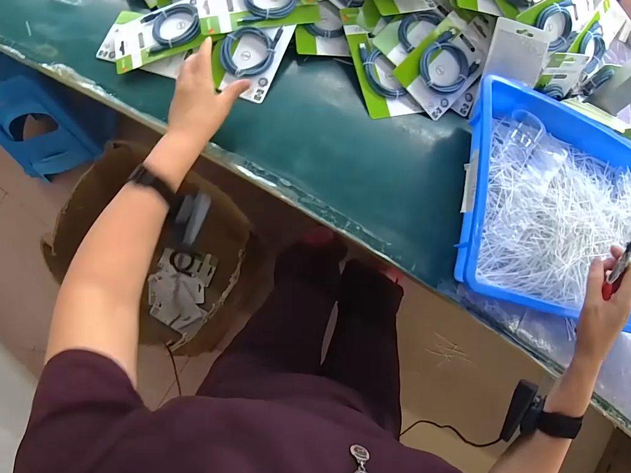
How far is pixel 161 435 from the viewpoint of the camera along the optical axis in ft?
0.63

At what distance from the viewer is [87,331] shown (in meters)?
0.27

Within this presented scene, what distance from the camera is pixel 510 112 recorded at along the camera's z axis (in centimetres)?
49.6

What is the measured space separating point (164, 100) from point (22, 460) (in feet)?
1.64

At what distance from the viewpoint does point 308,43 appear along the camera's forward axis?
1.732 feet

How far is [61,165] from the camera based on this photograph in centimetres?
104.1

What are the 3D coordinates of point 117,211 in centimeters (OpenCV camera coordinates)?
(-19.7, -2.6, 34.2)

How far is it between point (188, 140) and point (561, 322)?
0.59 m

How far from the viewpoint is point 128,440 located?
0.18 m

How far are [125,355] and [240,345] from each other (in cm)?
34.6

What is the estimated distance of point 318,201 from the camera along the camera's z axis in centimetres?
49.1

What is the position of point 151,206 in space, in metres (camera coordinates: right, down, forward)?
(-0.171, -0.032, 0.372)

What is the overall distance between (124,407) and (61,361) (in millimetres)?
74

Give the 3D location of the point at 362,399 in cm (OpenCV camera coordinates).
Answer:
(8.1, 24.8, 54.3)

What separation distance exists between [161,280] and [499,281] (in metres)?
0.94

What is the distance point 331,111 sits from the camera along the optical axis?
1.731 ft

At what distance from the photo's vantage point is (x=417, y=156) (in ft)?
1.71

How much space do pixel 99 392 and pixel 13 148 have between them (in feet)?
3.83
